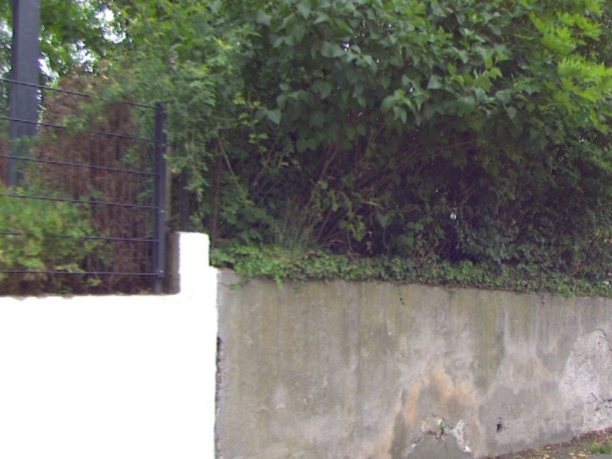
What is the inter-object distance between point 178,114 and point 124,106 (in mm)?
388

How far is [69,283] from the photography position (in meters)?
4.34

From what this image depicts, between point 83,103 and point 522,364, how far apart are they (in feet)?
14.6

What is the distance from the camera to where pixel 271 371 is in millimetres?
4657

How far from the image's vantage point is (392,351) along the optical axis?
17.5 feet

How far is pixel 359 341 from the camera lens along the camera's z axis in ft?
16.8

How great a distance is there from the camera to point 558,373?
263 inches

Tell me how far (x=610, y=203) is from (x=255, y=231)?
560 cm

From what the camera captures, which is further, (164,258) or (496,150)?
(496,150)

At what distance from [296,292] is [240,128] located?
1.46 metres

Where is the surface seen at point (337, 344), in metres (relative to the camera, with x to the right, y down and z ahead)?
(0.23, 0.81, 4.98)

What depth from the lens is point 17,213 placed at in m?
4.00

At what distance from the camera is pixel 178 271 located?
174 inches

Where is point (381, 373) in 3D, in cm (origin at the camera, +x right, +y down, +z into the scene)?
(59, 107, 526)

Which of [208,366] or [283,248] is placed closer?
[208,366]

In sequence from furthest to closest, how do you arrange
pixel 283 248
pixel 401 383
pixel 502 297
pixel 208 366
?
pixel 502 297 > pixel 401 383 > pixel 283 248 > pixel 208 366

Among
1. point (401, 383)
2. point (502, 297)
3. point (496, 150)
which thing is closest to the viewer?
point (401, 383)

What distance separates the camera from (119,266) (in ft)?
14.0

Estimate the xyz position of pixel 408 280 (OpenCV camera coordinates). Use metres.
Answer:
(0.83, 0.40, 5.52)

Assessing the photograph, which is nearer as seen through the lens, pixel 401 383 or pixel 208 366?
pixel 208 366

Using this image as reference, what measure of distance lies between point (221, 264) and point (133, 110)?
1.09 metres

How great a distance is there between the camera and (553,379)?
664 centimetres

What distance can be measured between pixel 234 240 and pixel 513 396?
3124 mm
